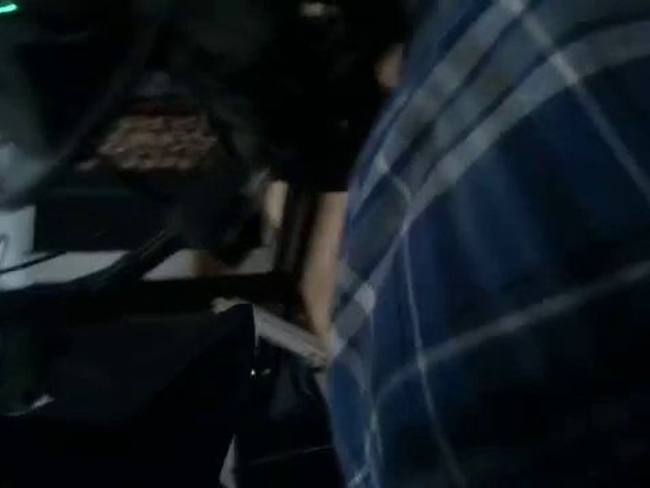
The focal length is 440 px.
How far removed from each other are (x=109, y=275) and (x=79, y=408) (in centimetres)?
47.5

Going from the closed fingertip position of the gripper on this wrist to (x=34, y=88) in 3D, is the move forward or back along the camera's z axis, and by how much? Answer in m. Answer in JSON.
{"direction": "forward", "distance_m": 0.076}

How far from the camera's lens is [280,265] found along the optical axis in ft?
1.927

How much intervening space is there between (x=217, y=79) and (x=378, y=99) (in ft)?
0.268

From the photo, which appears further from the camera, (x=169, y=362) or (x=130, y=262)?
(x=130, y=262)

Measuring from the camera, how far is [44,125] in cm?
19.3

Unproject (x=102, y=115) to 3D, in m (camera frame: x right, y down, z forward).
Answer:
(-0.106, -0.061, 0.215)

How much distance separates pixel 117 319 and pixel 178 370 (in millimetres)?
472

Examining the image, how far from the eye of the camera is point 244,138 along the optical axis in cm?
21.7

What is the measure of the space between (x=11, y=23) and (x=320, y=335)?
0.420m

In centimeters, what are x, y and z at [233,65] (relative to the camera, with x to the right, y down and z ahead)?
(-4.3, -8.5, 21.2)

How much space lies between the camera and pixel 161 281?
514mm

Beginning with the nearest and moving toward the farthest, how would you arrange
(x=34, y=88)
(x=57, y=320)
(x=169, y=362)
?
(x=169, y=362), (x=34, y=88), (x=57, y=320)

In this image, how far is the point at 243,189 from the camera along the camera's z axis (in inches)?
8.00

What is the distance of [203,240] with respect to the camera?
0.632 feet

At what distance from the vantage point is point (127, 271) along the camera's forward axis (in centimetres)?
49.2

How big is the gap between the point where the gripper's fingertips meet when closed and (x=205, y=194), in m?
0.119

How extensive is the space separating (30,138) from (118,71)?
5.0cm

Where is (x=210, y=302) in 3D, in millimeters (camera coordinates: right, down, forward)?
(-137, 71, 537)

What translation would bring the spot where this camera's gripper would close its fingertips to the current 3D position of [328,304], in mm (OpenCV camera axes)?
(-12, 50, 395)

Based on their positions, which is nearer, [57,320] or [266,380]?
[57,320]

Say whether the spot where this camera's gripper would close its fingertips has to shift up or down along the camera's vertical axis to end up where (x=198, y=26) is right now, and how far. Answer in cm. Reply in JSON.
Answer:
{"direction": "up", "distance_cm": 12.3}

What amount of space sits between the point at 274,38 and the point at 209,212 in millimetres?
89

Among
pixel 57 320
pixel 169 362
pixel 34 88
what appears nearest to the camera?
pixel 169 362

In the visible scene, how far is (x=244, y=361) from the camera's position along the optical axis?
99 mm

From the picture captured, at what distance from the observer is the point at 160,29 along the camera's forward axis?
22.2cm

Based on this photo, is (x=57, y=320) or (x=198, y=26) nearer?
(x=198, y=26)
